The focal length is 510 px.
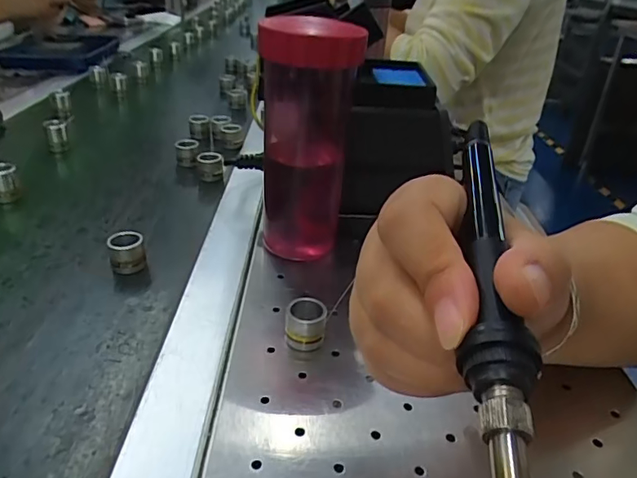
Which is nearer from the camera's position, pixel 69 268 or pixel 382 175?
pixel 69 268

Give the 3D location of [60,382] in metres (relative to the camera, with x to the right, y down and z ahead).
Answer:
(-0.143, 0.079, 0.285)

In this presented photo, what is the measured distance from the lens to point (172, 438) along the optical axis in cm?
24.9

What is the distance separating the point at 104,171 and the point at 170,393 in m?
0.337

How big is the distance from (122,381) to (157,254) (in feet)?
0.474

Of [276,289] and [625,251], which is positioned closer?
[625,251]

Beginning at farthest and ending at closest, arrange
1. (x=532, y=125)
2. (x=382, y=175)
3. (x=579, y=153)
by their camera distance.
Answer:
1. (x=579, y=153)
2. (x=532, y=125)
3. (x=382, y=175)

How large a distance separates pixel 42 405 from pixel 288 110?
0.271 m

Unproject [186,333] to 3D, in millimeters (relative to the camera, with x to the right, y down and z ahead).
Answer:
(-80, 57, 310)

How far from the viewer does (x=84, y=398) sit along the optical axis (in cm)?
27.3

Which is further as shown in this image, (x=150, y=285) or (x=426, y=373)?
(x=150, y=285)

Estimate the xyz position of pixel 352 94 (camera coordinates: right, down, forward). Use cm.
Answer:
(2.7, -11.4, 39.7)

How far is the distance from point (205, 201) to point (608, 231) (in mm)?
340

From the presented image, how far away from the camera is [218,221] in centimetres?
43.6

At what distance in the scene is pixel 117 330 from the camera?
320mm

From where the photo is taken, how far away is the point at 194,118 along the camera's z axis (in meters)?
0.692

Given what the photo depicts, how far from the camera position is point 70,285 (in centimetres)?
36.1

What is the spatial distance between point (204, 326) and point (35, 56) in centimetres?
106.6

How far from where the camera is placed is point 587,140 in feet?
8.224

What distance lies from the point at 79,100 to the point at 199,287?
52.2cm

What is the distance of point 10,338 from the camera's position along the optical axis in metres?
0.315

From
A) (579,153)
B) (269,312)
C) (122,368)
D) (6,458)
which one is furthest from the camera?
(579,153)

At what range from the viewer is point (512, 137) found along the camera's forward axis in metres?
0.928
